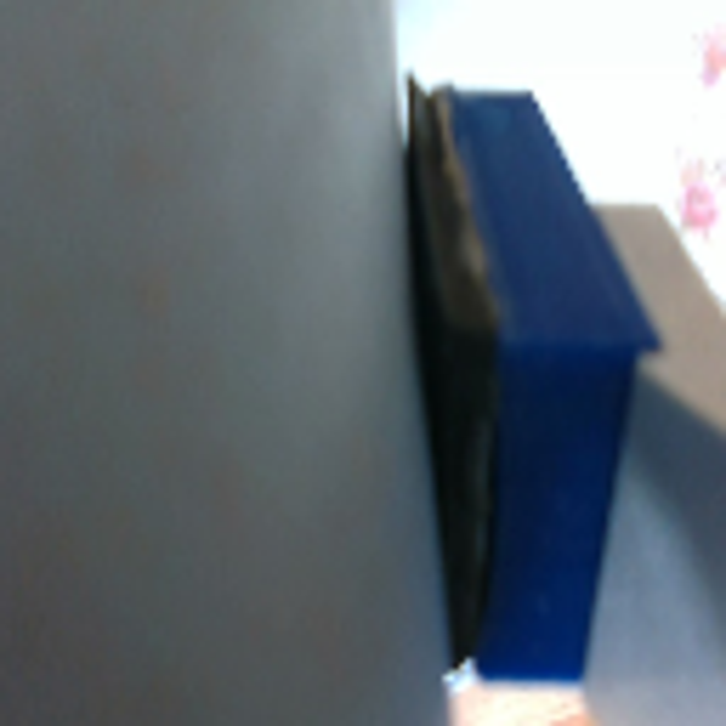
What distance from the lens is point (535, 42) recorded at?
0.267 meters

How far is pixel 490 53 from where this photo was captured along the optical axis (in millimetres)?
272

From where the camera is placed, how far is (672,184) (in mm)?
272
